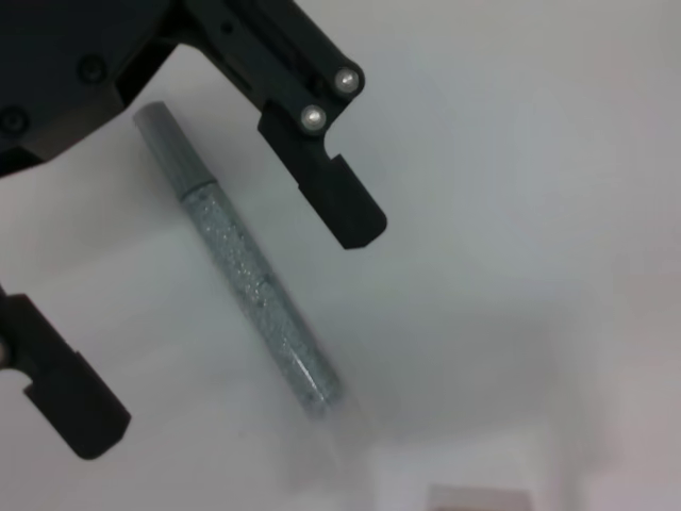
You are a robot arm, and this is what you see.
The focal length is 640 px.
Quick one: depth of the slim silver glittery stick at pixel column 251, row 289? No need to be exact. Say it as you would aloud.
two hundred one millimetres
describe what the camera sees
A slim grey glittery tube with a cap lies diagonally on a white surface between two black gripper fingers, with part of a small object at the bottom edge.
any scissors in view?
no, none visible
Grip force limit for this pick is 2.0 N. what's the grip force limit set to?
The grip force limit is 2.0 N.
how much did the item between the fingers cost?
can't tell from the photo
